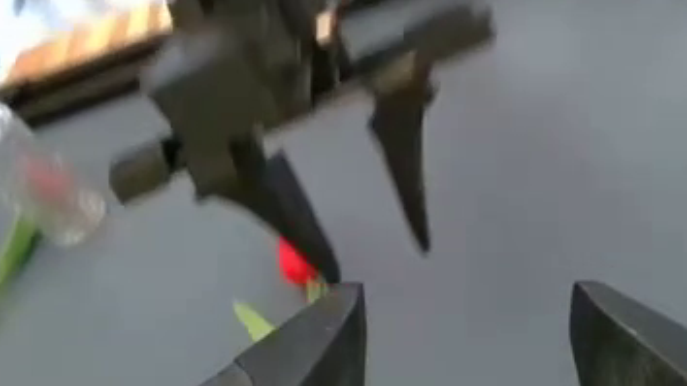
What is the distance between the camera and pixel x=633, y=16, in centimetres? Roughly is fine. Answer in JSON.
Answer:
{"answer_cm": 49}
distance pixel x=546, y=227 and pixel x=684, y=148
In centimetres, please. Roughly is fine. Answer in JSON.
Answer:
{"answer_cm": 11}
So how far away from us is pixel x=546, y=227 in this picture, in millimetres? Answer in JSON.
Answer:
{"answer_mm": 396}
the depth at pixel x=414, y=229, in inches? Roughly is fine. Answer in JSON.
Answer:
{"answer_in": 12}
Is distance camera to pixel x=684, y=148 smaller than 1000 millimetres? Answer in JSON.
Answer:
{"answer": true}
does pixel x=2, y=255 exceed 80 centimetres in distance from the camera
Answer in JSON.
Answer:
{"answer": false}
